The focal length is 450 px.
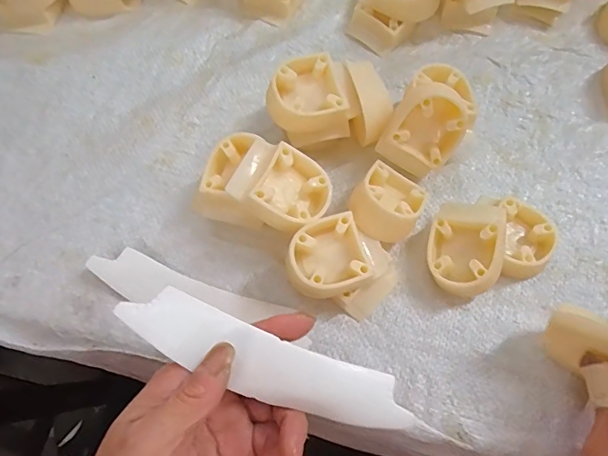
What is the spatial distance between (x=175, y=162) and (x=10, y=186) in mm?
123

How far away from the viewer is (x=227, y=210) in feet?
1.02

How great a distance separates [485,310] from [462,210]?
2.80 inches

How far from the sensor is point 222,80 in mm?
373

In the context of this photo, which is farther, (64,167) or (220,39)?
(220,39)

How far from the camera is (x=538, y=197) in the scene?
0.33m

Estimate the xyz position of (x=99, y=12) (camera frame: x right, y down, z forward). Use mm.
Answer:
(-180, -191, 410)

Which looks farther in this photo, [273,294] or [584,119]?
[584,119]

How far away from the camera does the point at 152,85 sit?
0.38 m

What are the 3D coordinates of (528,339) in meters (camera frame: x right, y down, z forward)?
(0.150, 0.075, 0.291)

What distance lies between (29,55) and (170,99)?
0.13 metres

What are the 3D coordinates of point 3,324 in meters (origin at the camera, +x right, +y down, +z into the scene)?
(-0.207, 0.067, 0.322)

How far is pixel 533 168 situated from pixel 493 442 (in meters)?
0.20

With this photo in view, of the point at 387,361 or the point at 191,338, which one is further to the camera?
the point at 387,361

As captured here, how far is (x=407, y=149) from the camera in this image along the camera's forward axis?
0.31 meters

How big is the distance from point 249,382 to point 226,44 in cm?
29.4

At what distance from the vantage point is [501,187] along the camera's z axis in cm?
33.5

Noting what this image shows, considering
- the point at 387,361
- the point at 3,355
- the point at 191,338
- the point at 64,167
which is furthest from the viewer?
the point at 3,355

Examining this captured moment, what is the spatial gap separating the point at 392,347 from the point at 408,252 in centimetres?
6.8

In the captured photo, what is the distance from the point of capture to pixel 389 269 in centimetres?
30.5

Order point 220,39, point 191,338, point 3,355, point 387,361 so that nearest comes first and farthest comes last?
point 191,338 → point 387,361 → point 220,39 → point 3,355

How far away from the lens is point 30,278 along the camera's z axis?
0.32 m

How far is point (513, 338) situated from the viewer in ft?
0.96
